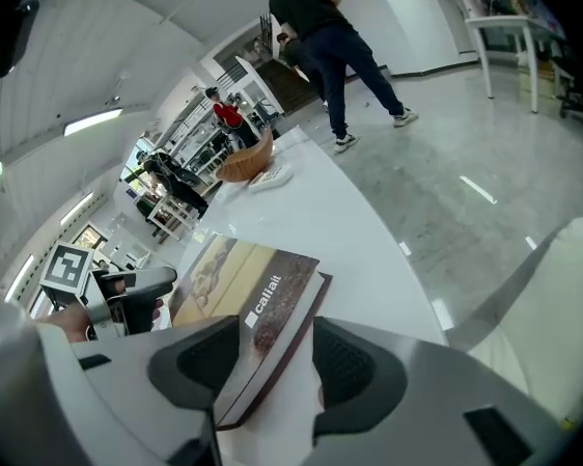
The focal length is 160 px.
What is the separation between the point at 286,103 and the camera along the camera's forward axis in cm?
432.9

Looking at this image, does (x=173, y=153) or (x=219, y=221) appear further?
(x=173, y=153)

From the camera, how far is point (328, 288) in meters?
0.130

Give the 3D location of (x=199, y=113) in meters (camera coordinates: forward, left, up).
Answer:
(2.511, 1.821, 2.519)

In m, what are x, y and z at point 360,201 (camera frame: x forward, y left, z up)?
(0.178, -0.081, 0.037)

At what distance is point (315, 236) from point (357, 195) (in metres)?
0.073

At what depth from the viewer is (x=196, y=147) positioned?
2874 mm

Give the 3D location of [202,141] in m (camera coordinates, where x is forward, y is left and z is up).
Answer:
(2.827, 1.854, 2.004)

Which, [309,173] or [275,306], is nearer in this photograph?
[275,306]

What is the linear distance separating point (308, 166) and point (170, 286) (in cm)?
32.8

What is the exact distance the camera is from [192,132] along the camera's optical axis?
2.684 meters

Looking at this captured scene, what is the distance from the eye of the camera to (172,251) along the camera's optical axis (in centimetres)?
252.5

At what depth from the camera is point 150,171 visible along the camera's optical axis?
182.0cm

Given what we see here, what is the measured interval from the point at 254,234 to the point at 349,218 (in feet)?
0.499

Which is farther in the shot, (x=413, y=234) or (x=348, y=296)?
(x=413, y=234)

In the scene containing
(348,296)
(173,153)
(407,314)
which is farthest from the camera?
(173,153)

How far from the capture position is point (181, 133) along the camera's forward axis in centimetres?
288.9

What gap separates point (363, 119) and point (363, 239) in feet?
6.630

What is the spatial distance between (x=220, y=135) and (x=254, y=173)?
3.641m

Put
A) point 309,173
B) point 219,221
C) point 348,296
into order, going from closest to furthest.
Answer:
point 348,296, point 309,173, point 219,221

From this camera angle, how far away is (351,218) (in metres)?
0.168

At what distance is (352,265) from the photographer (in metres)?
0.133

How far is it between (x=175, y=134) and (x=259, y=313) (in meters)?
4.625
